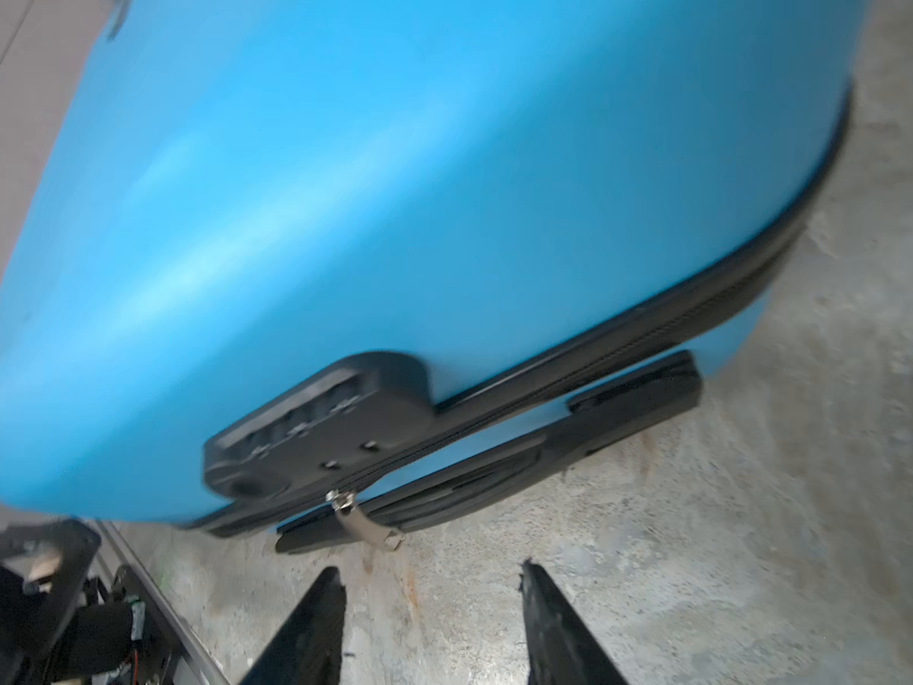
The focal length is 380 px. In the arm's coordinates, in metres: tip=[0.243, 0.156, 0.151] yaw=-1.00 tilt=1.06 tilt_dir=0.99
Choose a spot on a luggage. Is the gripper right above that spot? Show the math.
Luggage: at (404, 246)
Going straight down, the gripper lands at: (582, 576)
Offset right in the picture ≈ 0.028 m (measured in the arm's xy plane; from this camera angle, the point appears left of the landing spot)
Offset up in the picture ≈ 0.056 m
Picture right, in the arm's axes = (cos(yaw), sin(yaw)) = (cos(-1.00), sin(-1.00)) = (0.540, -0.841)
Picture up, in the arm's axes = (-sin(yaw), cos(yaw)) = (0.841, 0.540)
Move = offset right · picture right + offset up · picture up = 0.028 · (0.540, -0.841) + 0.056 · (0.841, 0.540) = (0.062, 0.007) m
Target = tip + move = (0.243, 0.156) + (0.062, 0.007) = (0.305, 0.163) m
Length of the move = √(0.062² + 0.007²) = 0.062 m
Lined up (within 0.02 m)? 0.062 ≥ 0.02, so no
